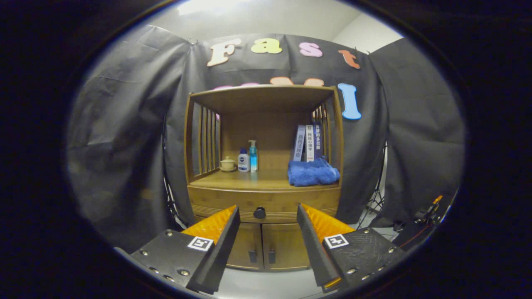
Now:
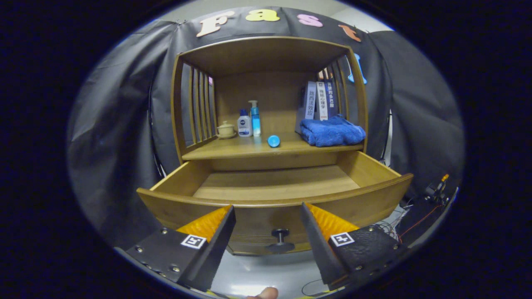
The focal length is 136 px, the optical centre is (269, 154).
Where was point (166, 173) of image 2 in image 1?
[172, 193]
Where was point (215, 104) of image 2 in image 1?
[220, 139]
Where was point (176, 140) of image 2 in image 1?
[186, 169]
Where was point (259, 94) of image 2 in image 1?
[258, 133]
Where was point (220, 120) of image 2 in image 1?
[223, 154]
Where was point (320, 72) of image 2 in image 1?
[313, 112]
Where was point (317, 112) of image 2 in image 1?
[305, 153]
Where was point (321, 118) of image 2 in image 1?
[308, 159]
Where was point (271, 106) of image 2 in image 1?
[268, 145]
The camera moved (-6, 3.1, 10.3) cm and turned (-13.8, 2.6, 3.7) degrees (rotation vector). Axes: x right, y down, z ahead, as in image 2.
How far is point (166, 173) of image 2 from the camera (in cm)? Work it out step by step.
In image 1: (172, 193)
Lens distortion: too large to triangulate
Depth: about 61.2 cm
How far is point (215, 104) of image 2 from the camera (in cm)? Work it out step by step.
In image 1: (220, 139)
Lens distortion: too large to triangulate
Depth: about 60.1 cm
